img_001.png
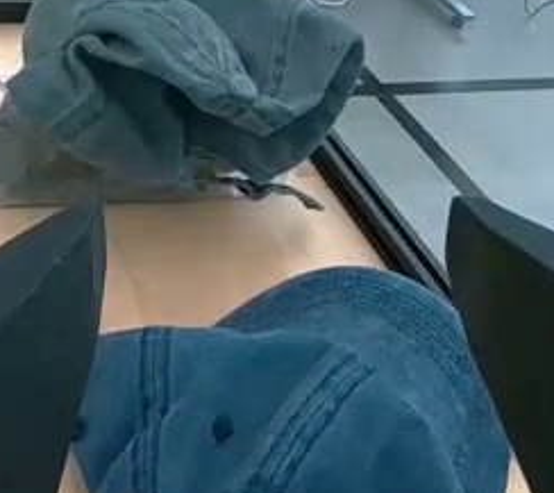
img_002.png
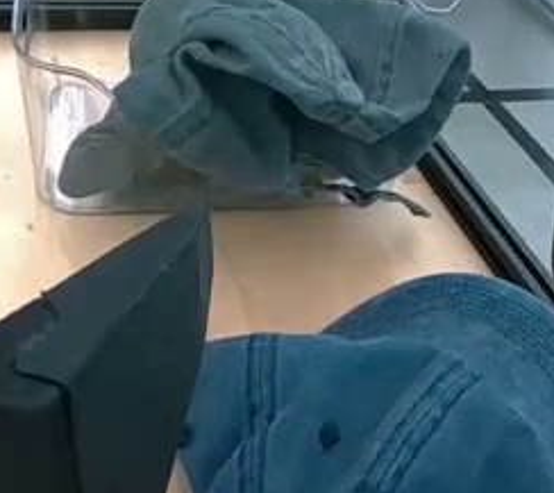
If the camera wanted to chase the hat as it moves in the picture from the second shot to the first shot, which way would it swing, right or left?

left

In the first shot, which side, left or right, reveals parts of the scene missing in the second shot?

right

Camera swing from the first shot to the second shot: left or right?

left

